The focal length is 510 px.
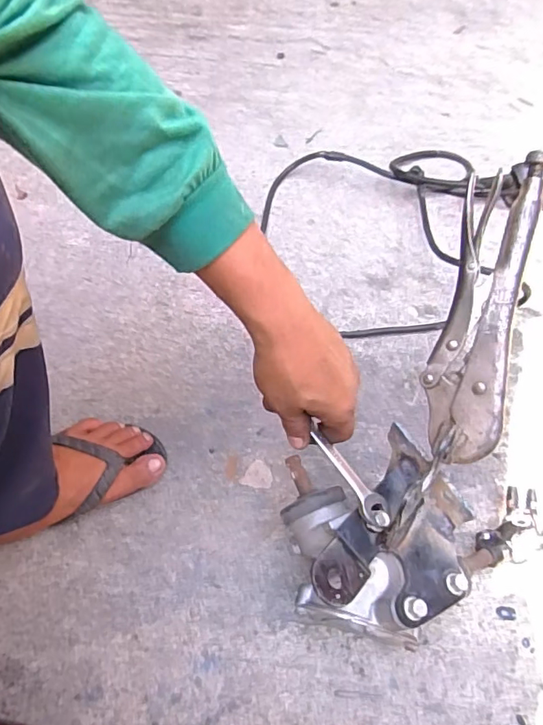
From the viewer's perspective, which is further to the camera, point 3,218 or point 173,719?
point 173,719

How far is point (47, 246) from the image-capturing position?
76.0 cm

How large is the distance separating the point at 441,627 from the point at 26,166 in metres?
0.857

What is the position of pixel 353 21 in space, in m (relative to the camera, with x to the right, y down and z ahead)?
(0.161, -0.671, 1.102)

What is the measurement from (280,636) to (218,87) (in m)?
0.902

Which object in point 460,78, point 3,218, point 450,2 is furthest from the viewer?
point 450,2

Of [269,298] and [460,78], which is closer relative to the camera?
[269,298]

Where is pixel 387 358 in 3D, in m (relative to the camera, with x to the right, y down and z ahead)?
(0.150, -0.003, 0.676)

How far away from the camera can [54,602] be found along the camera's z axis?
0.496 meters

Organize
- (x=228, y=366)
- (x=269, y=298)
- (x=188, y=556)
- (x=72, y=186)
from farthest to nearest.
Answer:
(x=228, y=366) → (x=188, y=556) → (x=269, y=298) → (x=72, y=186)

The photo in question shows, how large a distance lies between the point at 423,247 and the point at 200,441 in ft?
1.448

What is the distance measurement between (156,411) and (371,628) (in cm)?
34.0

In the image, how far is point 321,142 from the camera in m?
0.908

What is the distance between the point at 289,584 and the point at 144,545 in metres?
0.160

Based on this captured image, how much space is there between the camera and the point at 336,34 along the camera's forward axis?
1.076 meters

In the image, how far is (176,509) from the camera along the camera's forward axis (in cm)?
55.6

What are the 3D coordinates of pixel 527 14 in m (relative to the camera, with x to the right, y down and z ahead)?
(0.519, -0.703, 1.150)

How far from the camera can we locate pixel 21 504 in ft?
1.394

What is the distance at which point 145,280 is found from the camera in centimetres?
72.9

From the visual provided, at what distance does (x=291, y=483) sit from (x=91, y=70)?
0.431m

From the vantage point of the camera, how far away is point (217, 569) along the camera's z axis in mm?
523

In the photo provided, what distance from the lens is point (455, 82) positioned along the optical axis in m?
1.019

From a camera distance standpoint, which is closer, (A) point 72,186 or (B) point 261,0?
(A) point 72,186
